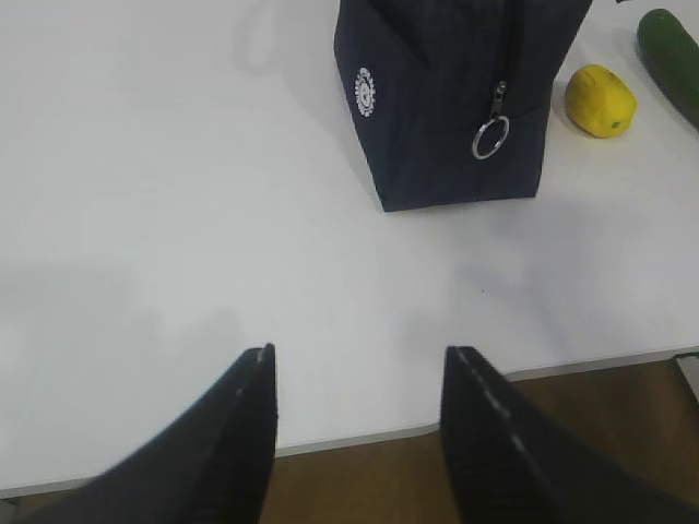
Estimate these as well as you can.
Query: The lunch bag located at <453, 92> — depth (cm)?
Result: The depth is 31.3 cm.
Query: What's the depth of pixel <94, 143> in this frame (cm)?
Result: I'd estimate 39.8 cm.
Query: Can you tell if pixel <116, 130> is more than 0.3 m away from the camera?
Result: yes
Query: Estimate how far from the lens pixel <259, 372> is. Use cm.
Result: The depth is 11.6 cm.
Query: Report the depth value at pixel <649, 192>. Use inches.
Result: Close to 16.0 in.
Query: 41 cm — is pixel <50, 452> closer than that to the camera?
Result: yes
